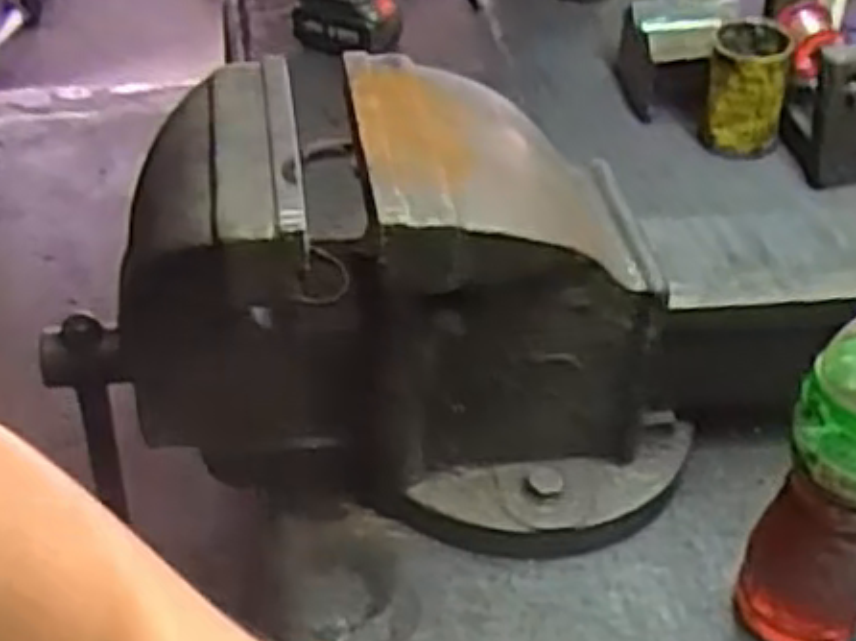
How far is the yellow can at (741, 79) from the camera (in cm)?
116.9
